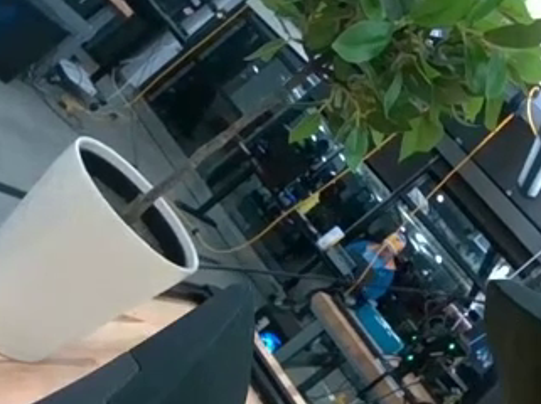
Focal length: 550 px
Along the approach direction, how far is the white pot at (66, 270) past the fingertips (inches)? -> 9.5 in.
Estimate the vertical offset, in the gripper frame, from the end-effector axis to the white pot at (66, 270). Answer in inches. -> 4.4 in down.
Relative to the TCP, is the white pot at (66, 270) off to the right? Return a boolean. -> False
